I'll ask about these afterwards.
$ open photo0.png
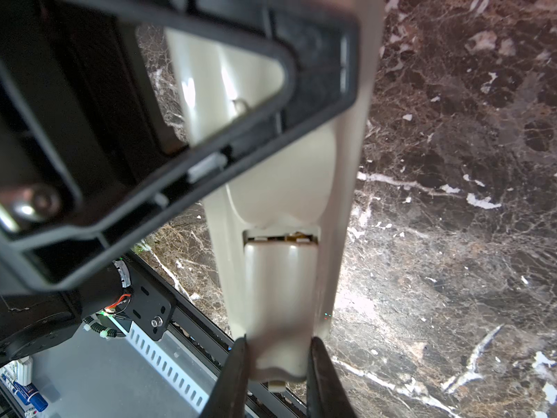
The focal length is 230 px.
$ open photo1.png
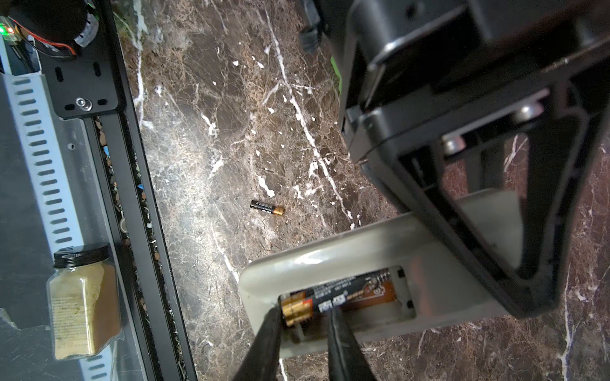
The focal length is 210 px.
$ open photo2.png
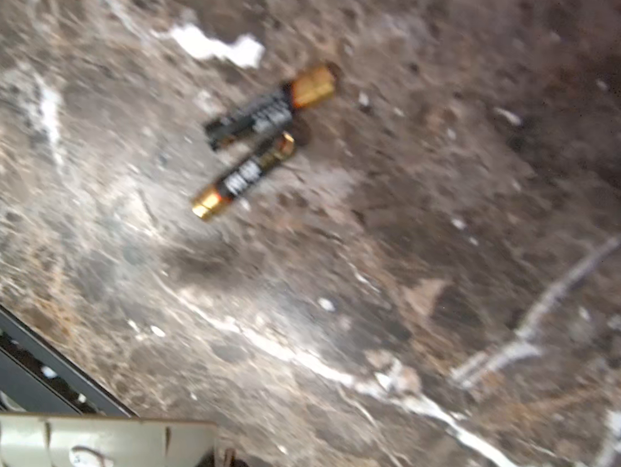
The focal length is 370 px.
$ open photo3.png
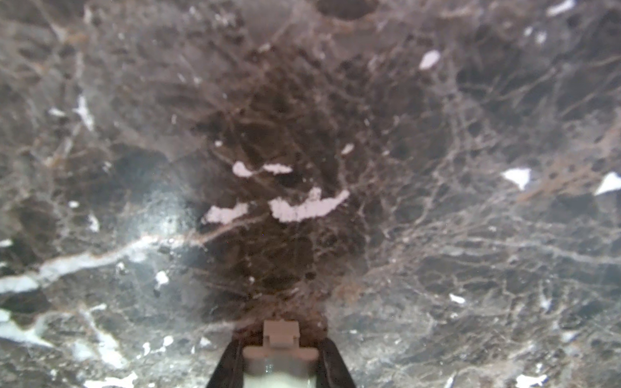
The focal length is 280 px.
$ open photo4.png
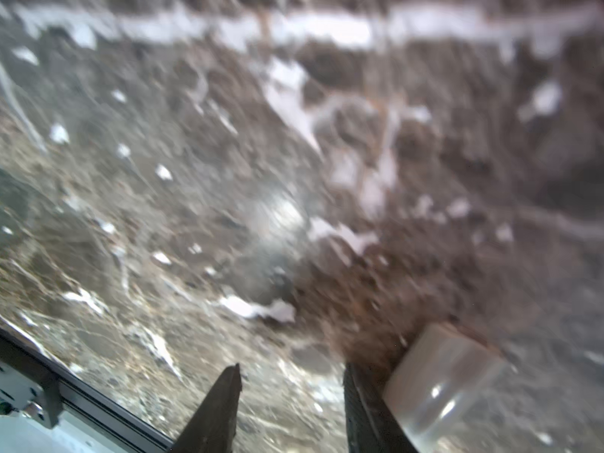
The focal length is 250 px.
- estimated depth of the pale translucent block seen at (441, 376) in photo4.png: 78 mm
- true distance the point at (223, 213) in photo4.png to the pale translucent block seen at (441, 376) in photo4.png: 83 mm
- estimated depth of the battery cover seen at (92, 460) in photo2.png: 79 mm
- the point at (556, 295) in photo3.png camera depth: 104 mm
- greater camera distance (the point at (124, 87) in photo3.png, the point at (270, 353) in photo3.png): the point at (270, 353) in photo3.png
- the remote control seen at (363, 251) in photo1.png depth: 92 mm
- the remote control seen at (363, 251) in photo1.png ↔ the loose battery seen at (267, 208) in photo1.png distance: 198 mm
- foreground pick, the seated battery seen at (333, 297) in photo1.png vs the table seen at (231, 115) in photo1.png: the seated battery
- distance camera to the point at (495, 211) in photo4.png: 63 mm
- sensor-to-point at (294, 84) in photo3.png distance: 65 mm
